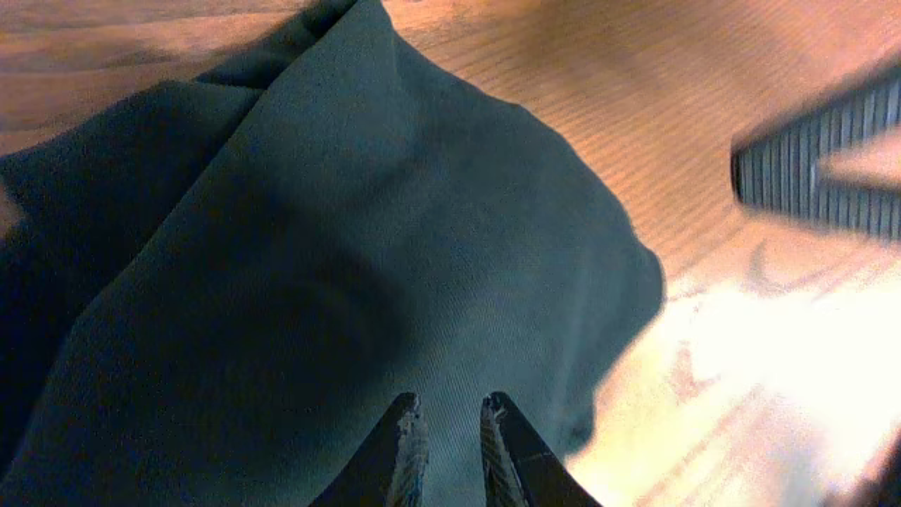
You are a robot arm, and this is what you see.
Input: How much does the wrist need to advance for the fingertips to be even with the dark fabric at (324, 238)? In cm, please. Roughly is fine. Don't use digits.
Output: Eight centimetres.
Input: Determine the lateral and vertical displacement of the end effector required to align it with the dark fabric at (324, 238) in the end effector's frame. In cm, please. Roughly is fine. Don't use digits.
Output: Five centimetres left, zero centimetres up.
